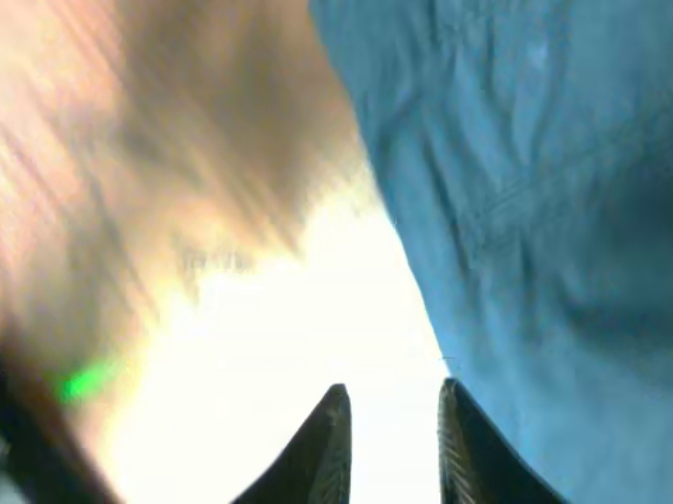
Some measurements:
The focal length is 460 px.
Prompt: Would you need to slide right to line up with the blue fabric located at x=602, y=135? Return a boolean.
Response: true

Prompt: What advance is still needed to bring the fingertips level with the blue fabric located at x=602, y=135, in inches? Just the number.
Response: 3.1

